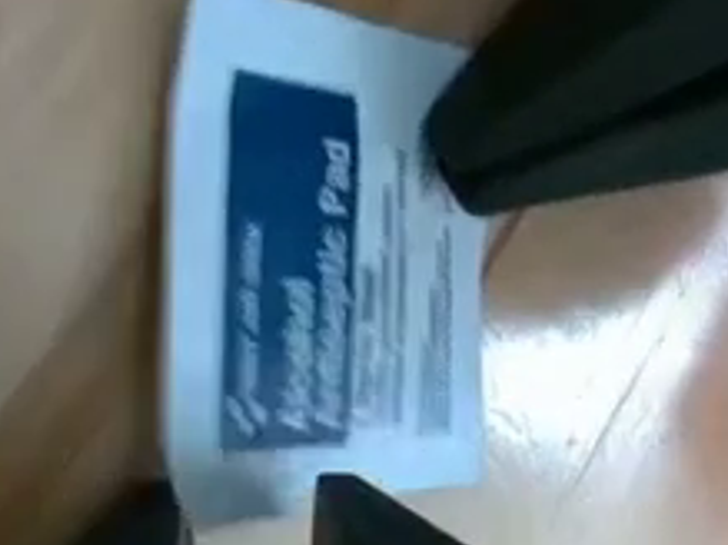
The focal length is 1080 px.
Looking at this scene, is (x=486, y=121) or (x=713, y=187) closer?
(x=486, y=121)

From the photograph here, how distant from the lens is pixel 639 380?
0.164 m

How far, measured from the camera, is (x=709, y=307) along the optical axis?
0.578 ft

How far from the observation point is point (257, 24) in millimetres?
106

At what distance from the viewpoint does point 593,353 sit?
0.155 m

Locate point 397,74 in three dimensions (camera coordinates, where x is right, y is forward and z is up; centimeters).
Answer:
(0.3, 12.1, 2.1)

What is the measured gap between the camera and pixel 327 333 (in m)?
0.117

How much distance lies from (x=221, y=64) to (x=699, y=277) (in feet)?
0.314

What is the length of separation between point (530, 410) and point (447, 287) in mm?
25

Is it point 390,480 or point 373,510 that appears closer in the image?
point 373,510

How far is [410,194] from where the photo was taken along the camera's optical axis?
124 mm

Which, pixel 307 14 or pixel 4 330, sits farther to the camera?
pixel 307 14

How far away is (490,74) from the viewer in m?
0.127

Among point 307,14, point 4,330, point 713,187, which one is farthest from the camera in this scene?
point 713,187

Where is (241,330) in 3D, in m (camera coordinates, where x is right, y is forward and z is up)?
(-0.012, 0.108, -0.006)

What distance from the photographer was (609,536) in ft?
0.538

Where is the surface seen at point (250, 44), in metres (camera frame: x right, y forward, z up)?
(-0.011, 0.105, 0.022)

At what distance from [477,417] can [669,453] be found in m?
0.048

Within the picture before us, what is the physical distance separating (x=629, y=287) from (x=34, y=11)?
9.8 centimetres

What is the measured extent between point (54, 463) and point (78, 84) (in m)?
0.033

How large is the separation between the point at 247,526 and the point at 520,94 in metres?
0.055

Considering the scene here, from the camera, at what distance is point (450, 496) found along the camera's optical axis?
0.136 meters

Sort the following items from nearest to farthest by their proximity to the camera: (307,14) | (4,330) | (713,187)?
1. (4,330)
2. (307,14)
3. (713,187)
